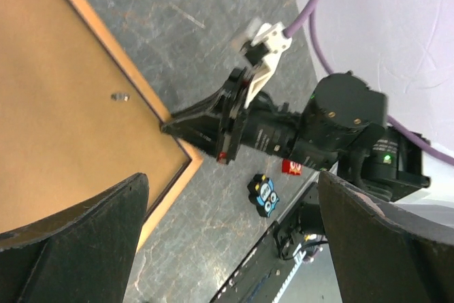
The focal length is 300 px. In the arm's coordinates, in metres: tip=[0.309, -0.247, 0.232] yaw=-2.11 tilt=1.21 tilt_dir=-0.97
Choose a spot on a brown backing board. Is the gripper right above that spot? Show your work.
Brown backing board: pixel (45, 142)
Going straight down, the gripper lands at: (73, 180)
Error right in the picture ≈ -0.027 m
Error up in the picture ≈ 0.035 m
Picture right, in the arm's axes = (cos(yaw), sin(yaw)) = (cos(-2.11), sin(-2.11)) = (-0.513, -0.858)
Picture up, in the arm's axes = (-sin(yaw), cos(yaw)) = (0.858, -0.513)
Move = error right × picture right + error up × picture up = -0.027 × (-0.513, -0.858) + 0.035 × (0.858, -0.513) = (0.044, 0.005) m
New position = tip + move = (0.309, -0.247) + (0.044, 0.005) = (0.353, -0.242) m
Length of the move = √(0.044² + 0.005²) = 0.044 m
Lined up (within 0.02 m)? 0.044 ≥ 0.02, so no
